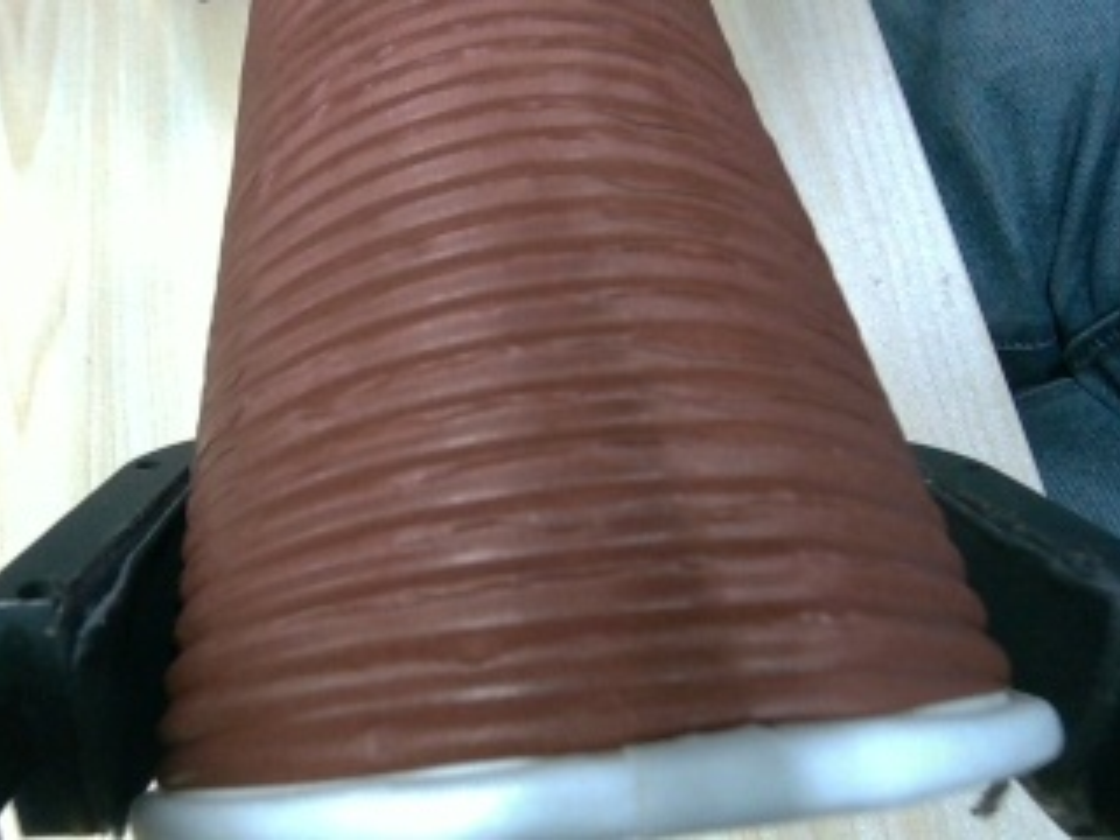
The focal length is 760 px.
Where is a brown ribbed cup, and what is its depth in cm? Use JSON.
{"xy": [568, 537], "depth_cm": 5.0}
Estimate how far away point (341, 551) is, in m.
0.054
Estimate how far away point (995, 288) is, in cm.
26.2
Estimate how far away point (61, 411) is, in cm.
22.0
